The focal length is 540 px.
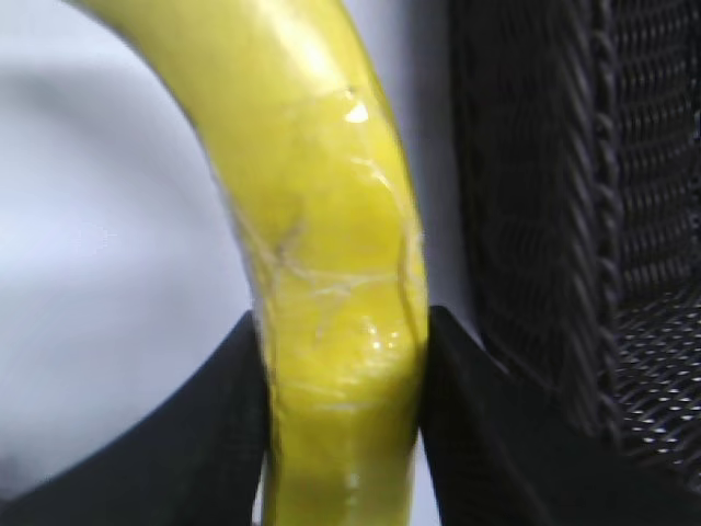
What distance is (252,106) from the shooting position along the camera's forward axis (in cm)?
8.3

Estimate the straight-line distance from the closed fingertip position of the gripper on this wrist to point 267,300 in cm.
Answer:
3.6

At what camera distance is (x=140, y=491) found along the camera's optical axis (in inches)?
2.36

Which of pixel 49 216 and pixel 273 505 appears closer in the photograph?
pixel 273 505

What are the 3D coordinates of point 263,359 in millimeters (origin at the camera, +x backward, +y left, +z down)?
(-102, 17, 22)

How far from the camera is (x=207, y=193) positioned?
0.207 m

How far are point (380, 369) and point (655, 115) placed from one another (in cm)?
24.0

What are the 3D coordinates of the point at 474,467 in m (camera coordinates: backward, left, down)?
(-0.079, -0.018, 0.033)

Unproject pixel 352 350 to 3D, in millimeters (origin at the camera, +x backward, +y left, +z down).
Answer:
(-93, 0, 19)

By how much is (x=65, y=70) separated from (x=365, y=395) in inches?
6.33

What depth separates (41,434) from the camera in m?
0.192

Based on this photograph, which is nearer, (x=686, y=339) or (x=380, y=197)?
(x=380, y=197)

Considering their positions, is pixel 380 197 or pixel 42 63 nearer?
pixel 380 197

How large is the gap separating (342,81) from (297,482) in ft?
0.230

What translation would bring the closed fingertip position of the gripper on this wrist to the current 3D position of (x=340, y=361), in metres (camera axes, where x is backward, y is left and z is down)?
(0.028, 0.001, -0.005)

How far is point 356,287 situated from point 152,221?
0.432 ft

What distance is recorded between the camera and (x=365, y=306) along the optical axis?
93mm

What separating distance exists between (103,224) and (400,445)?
142 mm

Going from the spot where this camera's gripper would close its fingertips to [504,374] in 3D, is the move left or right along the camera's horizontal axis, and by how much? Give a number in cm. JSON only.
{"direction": "right", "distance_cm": 2.7}

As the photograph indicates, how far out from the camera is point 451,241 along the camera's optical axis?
24.7 centimetres

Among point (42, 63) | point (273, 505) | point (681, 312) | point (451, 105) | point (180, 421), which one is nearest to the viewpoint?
point (180, 421)

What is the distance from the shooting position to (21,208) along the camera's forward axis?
0.602 ft

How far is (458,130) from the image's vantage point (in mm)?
241

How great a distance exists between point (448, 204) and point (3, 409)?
0.190 metres

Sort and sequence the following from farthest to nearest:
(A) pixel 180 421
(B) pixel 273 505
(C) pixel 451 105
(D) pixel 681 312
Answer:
(D) pixel 681 312 > (C) pixel 451 105 > (B) pixel 273 505 > (A) pixel 180 421

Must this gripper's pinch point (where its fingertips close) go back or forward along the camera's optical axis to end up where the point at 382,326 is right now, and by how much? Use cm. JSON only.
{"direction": "back", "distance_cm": 2.7}

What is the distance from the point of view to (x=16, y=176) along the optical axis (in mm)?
182
